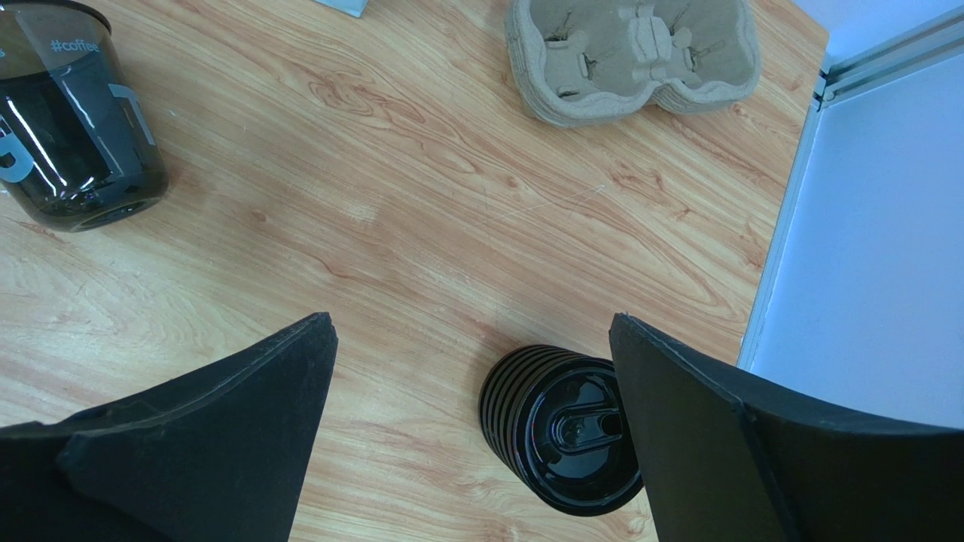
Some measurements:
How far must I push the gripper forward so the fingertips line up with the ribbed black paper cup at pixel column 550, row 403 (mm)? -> 37mm
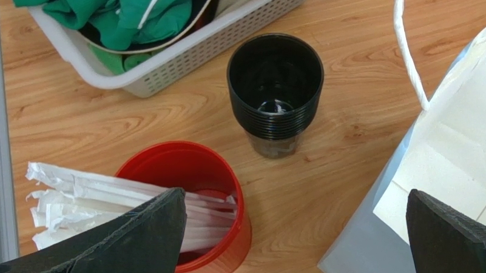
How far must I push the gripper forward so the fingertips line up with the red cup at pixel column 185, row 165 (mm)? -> 143mm
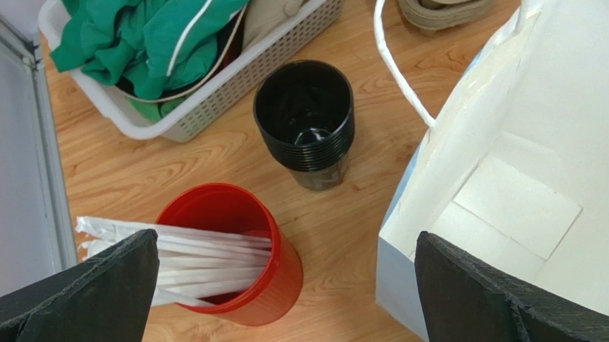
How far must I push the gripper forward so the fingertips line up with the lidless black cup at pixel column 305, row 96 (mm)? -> 281mm
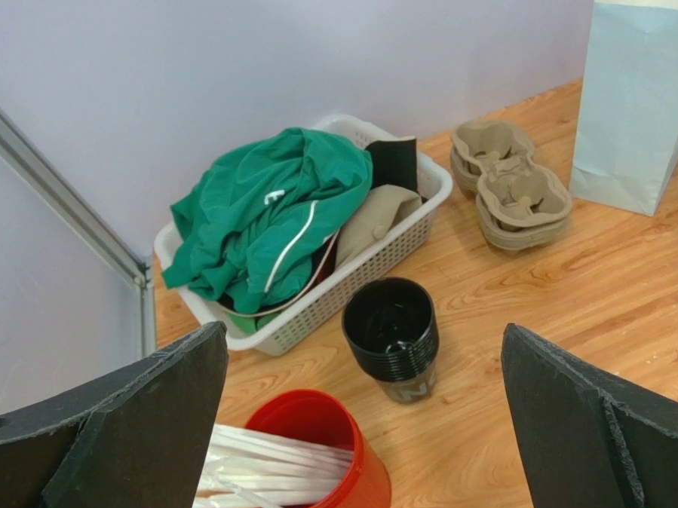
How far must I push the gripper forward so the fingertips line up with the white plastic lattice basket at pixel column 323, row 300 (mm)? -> 275mm
